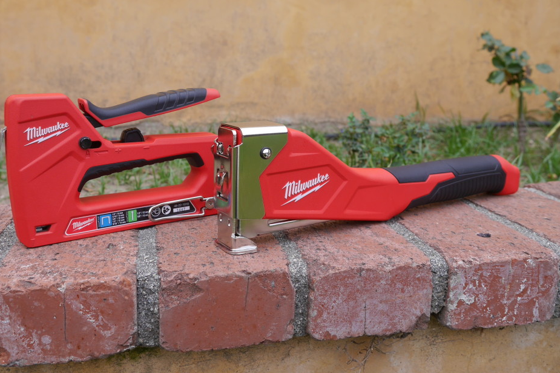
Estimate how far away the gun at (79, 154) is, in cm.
44.5
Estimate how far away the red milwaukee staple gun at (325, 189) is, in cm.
47.8
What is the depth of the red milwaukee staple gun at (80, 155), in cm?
44.5
